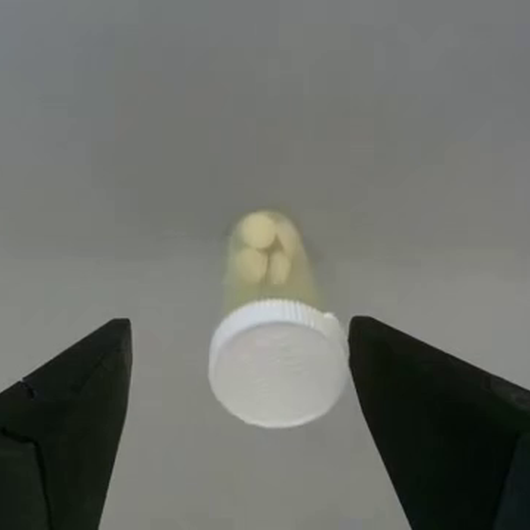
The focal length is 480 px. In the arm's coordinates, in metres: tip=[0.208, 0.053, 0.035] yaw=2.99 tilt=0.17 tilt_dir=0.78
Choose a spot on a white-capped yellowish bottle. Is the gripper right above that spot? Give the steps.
White-capped yellowish bottle: at (278, 340)
Going straight down, the gripper lands at: (252, 342)
Gap right in the image: about 0.004 m
Gap up in the image: about 0.014 m
Image right, in the arm's axes = (cos(yaw), sin(yaw)) = (cos(2.99), sin(2.99)) = (-0.989, 0.151)
Image up, in the arm's axes = (-sin(yaw), cos(yaw)) = (-0.151, -0.989)
Move = gap right * image right + gap up * image up = 0.004 * (-0.989, 0.151) + 0.014 * (-0.151, -0.989) = (-0.006, -0.013) m
Target = tip + move = (0.208, 0.053) + (-0.006, -0.013) = (0.202, 0.040) m
Length of the move = sqrt((-0.006)^2 + (-0.013)^2) = 0.014 m
Lined up (within 0.02 m)? 0.014 < 0.02, so yes
